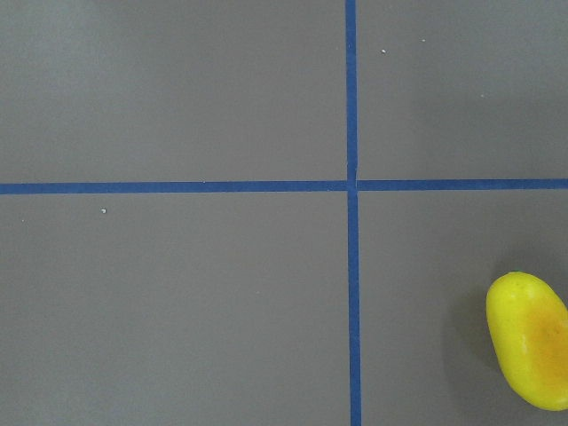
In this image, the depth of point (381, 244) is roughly 383 mm.
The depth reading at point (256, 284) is 381 mm.
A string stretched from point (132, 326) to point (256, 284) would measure 120 mm.
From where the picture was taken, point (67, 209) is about 384 mm away.
